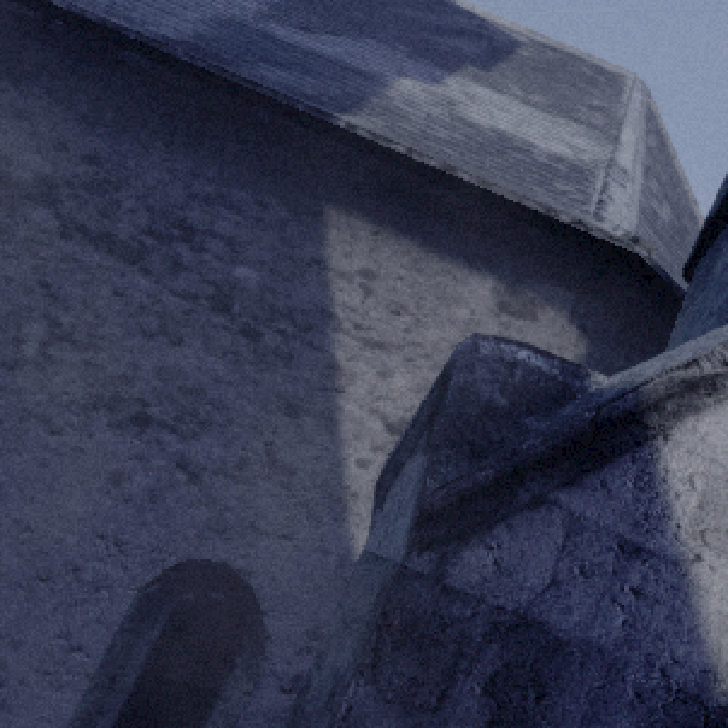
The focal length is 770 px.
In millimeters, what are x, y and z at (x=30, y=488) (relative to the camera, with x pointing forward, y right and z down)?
(5637, -2247, 839)

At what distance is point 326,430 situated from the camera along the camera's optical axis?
5634 mm

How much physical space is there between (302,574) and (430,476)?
3.44m

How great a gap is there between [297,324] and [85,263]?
1.65 metres

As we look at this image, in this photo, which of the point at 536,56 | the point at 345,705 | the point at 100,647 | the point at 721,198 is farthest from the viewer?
the point at 536,56

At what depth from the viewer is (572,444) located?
229 centimetres

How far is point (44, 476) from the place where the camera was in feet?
18.5

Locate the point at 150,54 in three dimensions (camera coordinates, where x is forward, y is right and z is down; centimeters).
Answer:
(609, -160, -239)

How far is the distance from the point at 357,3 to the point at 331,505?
6.31 m

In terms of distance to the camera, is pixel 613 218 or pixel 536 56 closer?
pixel 613 218

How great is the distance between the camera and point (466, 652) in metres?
2.19

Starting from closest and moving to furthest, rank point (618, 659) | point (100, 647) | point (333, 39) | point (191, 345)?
point (618, 659), point (100, 647), point (191, 345), point (333, 39)

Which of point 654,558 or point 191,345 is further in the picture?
point 191,345

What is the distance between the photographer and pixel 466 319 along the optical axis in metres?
5.79

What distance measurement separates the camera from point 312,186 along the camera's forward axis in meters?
6.10

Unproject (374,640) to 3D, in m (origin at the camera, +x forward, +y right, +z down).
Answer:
(2.15, 0.04, 0.75)

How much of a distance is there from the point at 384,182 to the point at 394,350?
1.38m

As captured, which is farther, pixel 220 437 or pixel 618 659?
pixel 220 437

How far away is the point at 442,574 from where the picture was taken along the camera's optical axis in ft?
7.22

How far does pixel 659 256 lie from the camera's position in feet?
22.0

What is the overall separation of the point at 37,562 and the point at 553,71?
7.65 meters

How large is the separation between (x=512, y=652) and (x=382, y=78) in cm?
607

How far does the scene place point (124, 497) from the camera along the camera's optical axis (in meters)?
5.59
